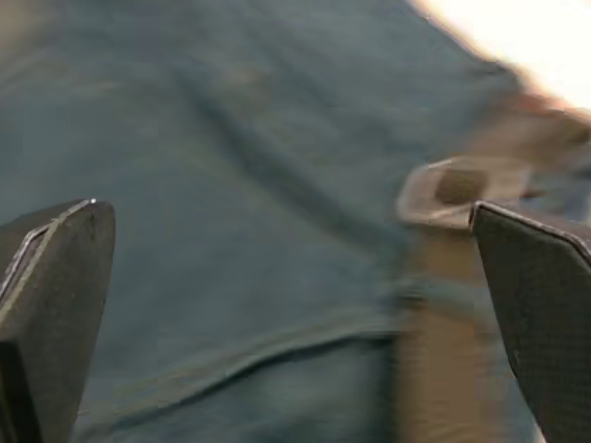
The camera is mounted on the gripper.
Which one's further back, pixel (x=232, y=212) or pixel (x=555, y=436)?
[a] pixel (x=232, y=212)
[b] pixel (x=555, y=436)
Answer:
a
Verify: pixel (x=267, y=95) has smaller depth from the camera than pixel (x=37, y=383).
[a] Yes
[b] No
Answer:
b
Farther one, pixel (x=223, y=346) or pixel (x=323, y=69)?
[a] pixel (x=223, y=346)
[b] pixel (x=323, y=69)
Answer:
b
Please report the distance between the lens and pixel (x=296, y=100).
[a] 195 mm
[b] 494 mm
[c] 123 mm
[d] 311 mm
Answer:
d
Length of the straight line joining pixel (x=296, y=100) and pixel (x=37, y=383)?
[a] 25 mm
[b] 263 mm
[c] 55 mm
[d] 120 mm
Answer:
b
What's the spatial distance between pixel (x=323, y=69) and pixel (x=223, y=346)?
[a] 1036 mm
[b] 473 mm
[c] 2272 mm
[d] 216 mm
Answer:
d
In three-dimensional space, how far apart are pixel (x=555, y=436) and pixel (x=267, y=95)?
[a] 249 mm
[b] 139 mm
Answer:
a
